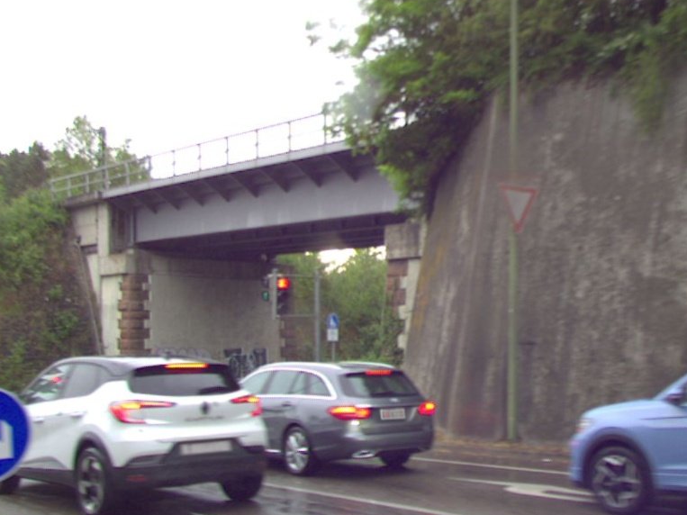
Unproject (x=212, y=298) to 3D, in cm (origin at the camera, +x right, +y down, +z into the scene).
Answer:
(-605, 197, 4336)

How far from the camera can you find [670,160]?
12608 millimetres

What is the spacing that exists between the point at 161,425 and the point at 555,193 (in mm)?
8019

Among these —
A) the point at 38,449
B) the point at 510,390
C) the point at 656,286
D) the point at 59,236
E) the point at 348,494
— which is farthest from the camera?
the point at 59,236

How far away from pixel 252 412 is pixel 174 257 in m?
35.9

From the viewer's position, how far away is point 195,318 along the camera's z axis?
42667mm

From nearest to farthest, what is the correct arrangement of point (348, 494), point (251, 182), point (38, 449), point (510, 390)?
point (38, 449) → point (348, 494) → point (510, 390) → point (251, 182)

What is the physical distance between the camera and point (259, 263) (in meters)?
47.2

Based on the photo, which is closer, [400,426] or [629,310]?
[400,426]

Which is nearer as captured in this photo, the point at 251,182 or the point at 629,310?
the point at 629,310

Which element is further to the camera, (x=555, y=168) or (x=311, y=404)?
(x=555, y=168)

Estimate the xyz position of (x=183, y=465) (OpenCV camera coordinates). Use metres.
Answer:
(-1.48, 1.90, 8.42)

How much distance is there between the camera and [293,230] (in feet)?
109

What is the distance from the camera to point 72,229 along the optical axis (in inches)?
1769

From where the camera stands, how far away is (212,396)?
8.73m

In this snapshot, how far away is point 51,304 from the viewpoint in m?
42.0

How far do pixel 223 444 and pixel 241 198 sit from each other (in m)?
27.6

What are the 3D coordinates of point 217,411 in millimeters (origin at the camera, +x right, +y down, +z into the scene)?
(-1202, 1448, 8713)

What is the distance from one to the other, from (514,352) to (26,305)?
107 ft

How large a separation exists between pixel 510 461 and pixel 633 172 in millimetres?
4517

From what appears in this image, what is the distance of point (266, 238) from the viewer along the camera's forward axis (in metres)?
39.3

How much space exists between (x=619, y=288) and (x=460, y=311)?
134 inches

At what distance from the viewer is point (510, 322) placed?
13.8 metres
